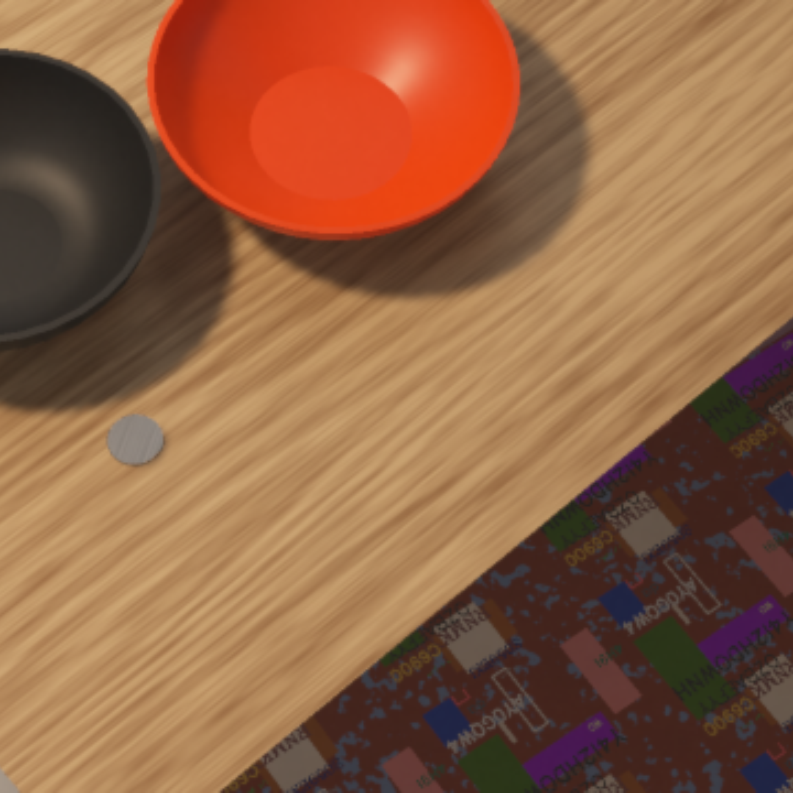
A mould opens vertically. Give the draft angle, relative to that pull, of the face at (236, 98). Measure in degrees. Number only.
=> 58
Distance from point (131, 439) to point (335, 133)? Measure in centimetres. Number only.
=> 16
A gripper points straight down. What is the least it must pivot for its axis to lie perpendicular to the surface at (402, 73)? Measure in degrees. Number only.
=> 31
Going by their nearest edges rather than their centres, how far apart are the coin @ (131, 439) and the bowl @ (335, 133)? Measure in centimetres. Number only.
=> 8
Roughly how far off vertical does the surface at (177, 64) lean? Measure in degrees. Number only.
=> 38
